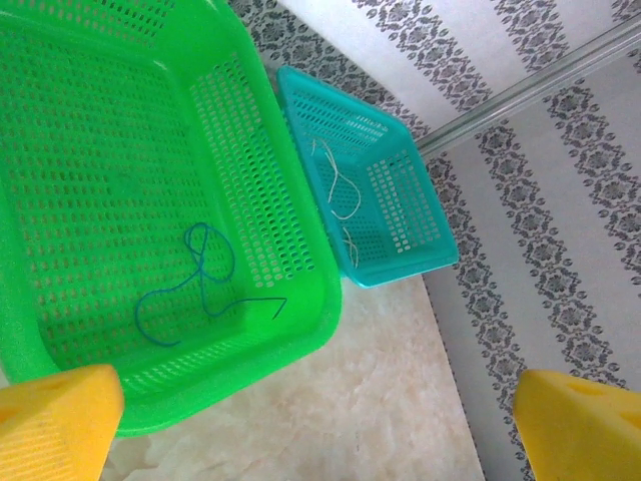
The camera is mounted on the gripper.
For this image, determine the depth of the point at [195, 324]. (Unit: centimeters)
34.6cm

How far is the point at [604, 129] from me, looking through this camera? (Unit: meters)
0.668m

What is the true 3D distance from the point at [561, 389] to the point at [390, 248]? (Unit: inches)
24.0in

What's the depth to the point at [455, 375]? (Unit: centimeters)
78.1cm

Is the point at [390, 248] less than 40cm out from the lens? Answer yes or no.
No

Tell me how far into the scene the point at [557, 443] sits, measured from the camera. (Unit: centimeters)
7.9cm

